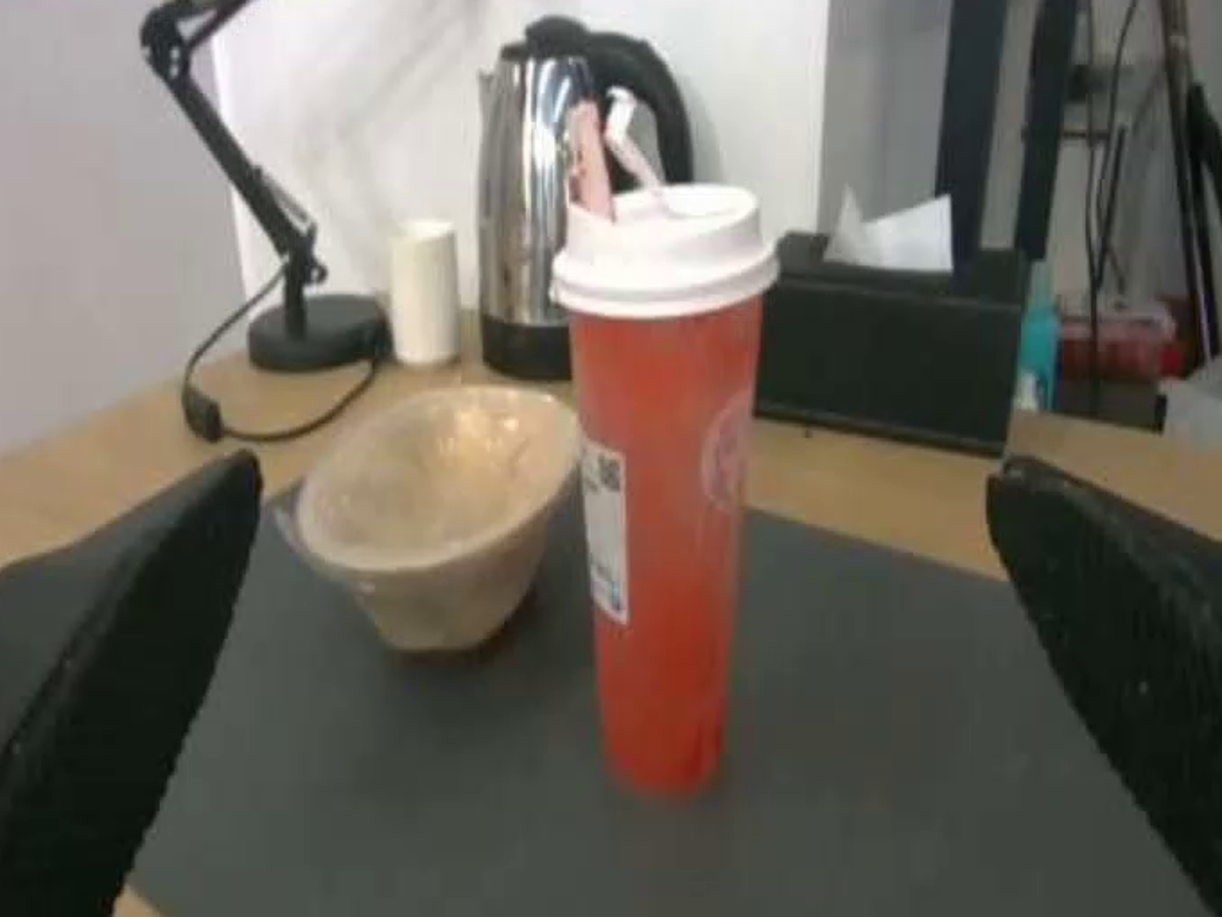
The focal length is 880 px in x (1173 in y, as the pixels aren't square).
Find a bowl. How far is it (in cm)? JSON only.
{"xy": [431, 501], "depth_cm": 56.7}
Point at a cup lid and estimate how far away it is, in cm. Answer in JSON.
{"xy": [693, 253], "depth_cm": 31.4}
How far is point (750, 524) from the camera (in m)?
0.59
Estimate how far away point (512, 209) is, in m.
0.79
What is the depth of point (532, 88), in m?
0.76
